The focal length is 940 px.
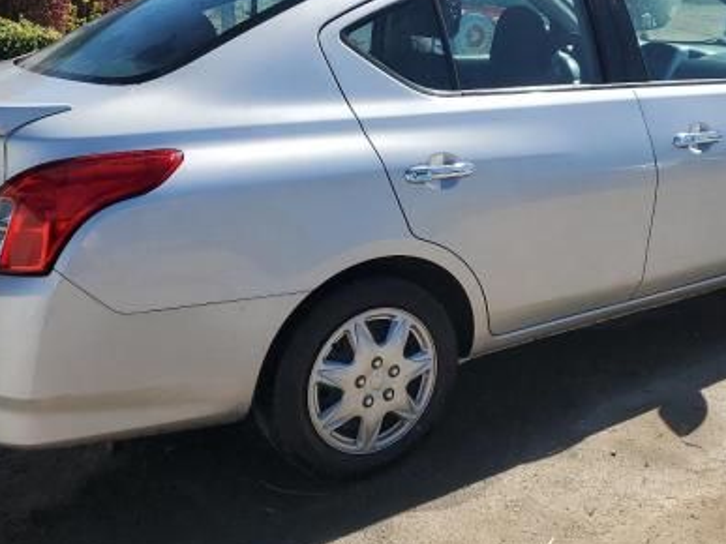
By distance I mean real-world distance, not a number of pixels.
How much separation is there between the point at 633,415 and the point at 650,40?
146 centimetres

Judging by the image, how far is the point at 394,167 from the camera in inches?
113

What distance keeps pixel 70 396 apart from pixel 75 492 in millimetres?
767

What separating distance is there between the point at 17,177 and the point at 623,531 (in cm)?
204

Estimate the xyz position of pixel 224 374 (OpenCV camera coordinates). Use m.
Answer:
(-0.40, 0.29, 2.76)

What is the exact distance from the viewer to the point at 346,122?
285cm

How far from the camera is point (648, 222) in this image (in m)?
3.48

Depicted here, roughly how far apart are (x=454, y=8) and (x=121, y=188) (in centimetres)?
133

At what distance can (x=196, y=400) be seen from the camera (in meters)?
2.77

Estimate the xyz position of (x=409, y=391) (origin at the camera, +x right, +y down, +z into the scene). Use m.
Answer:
(0.16, 0.40, 3.19)

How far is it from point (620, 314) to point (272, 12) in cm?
178

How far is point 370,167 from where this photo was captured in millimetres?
2829

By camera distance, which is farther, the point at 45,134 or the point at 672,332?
the point at 672,332

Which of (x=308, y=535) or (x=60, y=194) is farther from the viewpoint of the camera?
(x=308, y=535)

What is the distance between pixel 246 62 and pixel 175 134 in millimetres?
352

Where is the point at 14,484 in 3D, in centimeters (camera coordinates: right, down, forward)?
(-116, 71, 330)

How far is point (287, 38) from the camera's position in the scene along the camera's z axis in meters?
2.86

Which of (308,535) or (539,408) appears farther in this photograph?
(539,408)

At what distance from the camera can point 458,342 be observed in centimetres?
334

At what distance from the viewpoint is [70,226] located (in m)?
2.46

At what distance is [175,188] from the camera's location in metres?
2.55

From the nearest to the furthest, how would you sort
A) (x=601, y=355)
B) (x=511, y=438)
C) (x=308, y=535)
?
(x=308, y=535)
(x=511, y=438)
(x=601, y=355)

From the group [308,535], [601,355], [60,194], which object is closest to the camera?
[60,194]
